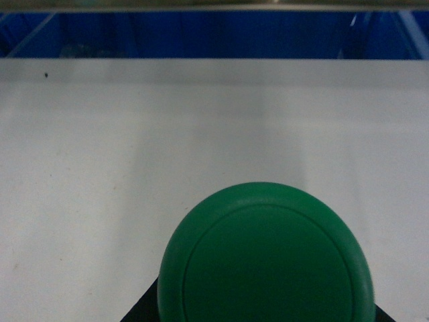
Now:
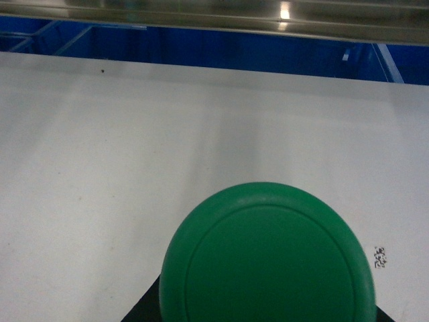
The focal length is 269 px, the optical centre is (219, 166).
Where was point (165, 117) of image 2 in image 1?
[129, 134]
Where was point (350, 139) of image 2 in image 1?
[381, 147]
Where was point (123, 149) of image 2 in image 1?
[74, 186]
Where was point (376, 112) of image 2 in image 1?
[410, 105]
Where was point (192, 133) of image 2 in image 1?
[166, 156]
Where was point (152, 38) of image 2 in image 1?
[121, 23]
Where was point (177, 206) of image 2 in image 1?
[149, 270]
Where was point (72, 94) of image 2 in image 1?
[6, 111]
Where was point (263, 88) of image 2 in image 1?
[257, 82]
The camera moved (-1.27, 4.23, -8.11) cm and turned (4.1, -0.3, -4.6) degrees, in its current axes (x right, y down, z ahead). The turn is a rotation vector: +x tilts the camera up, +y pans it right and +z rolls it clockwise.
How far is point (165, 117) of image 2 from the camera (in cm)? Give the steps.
In image 1: (129, 134)
Lens distortion: small
Corrected for the turn = (129, 134) rotated by (-4.1, 0.3, 4.6) degrees = (133, 146)
Parallax in x = 133 − 165 = -32 px
Pixels from centre = 133 − 219 = -86 px
Depth = (focal length × move right − pixels from centre × move ahead) / parallax = (269 × (-1.27) − (-86) × (-8.11)) / (-32) = (-341.63 − 697.46) / (-32) = -1039.09 / (-32) = 32.5 cm
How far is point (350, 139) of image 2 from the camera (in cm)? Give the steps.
In image 1: (381, 147)
Lens distortion: small
Corrected for the turn = (381, 147) rotated by (-4.1, 0.3, 4.6) degrees = (383, 179)
Parallax in y = 179 − 139 = 40 px
Pixels from centre = 179 − 166 = 13 px
Depth = (focal length × move down − pixels from centre × move ahead) / parallax = (269 × 4.23 − 13 × (-8.11)) / 40 = (1137.87 − (-105.43)) / 40 = 1243.3 / 40 = 31.1 cm
